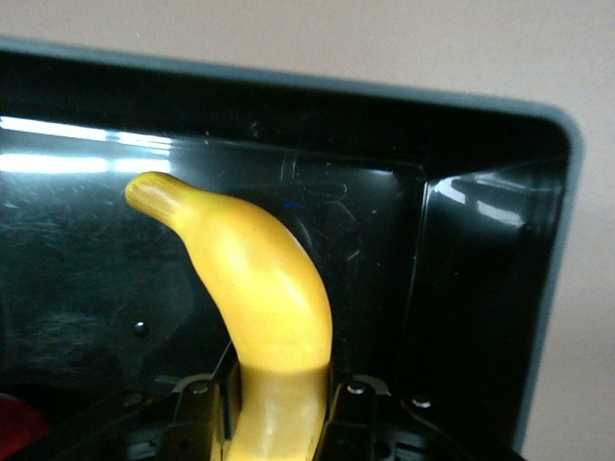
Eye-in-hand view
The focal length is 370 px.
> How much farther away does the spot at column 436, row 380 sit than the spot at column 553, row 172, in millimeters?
64 mm.
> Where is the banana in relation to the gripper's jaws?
The banana's lower part is between the gripper's jaws.
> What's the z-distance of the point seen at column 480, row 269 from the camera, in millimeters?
151 mm.
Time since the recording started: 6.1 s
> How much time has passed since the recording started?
6.1 seconds have passed since the recording started.
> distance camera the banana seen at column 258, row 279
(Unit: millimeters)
130 mm.
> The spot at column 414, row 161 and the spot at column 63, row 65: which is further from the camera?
The spot at column 414, row 161.
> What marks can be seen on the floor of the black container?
It has light scratches and scuffs on its shiny surface.
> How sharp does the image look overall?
Slightly soft and grainy
